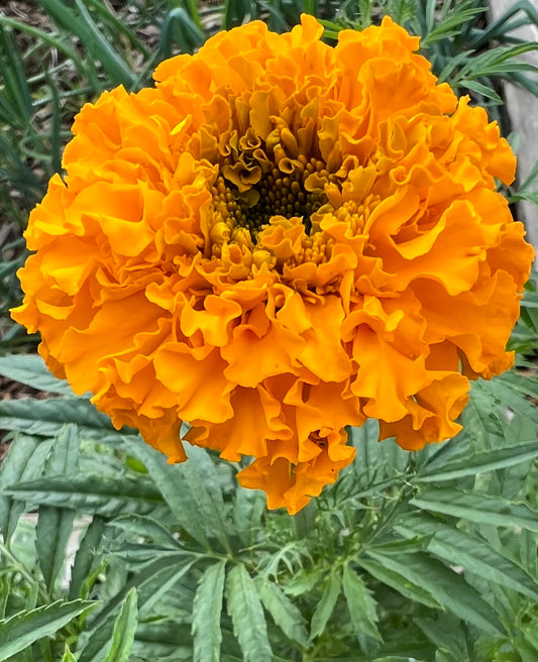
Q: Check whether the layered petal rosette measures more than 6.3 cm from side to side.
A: Yes
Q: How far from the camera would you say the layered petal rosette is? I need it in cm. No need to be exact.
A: 17 cm
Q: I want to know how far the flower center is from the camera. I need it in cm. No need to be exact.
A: 19 cm
